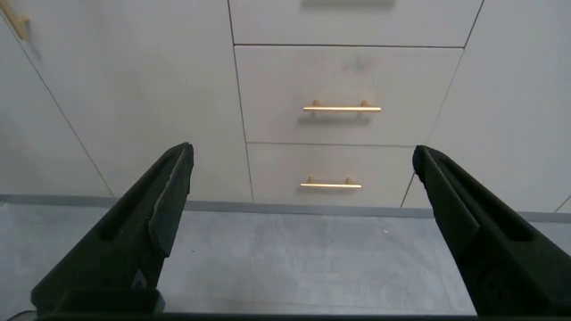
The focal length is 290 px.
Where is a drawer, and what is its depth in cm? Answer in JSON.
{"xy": [393, 77], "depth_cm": 50.1}
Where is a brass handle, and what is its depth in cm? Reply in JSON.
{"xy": [350, 184], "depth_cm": 68.1}
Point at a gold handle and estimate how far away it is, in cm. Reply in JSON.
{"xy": [19, 21], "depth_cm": 45.4}
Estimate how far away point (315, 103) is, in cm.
54.3
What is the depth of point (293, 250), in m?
0.73
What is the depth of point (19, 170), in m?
0.70
